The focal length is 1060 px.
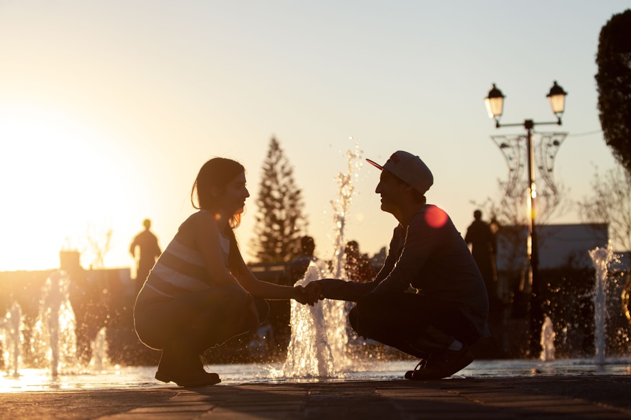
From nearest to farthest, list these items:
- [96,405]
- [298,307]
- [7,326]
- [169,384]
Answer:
1. [96,405]
2. [169,384]
3. [298,307]
4. [7,326]

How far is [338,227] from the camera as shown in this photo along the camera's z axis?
1306 centimetres

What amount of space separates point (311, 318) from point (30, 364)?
8476 millimetres

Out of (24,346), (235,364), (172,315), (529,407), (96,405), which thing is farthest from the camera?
(24,346)

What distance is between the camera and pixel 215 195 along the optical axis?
656 centimetres

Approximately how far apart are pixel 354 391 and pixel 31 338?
1562 cm

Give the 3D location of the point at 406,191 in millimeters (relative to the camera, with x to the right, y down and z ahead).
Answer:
(567, -118, 6582)

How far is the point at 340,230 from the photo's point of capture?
13023 mm

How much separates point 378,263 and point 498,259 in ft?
159

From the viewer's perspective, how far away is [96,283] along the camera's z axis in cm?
3325

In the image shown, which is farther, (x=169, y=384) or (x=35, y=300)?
(x=35, y=300)

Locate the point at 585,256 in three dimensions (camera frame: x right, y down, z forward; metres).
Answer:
(16.38, 2.82, 64.50)

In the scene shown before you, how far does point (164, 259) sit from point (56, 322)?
912 cm

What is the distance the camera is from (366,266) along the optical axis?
1575 centimetres

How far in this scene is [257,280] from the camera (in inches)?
280

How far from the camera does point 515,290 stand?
83.5 feet

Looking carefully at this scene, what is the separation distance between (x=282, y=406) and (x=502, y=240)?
5814 centimetres

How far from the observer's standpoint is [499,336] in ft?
60.6

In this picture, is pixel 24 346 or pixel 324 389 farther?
pixel 24 346

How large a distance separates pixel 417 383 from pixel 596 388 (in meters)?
1.19

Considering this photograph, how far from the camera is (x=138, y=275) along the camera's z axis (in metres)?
20.7

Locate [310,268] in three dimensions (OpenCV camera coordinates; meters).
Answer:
(-0.05, 0.58, 10.65)

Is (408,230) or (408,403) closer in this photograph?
(408,403)
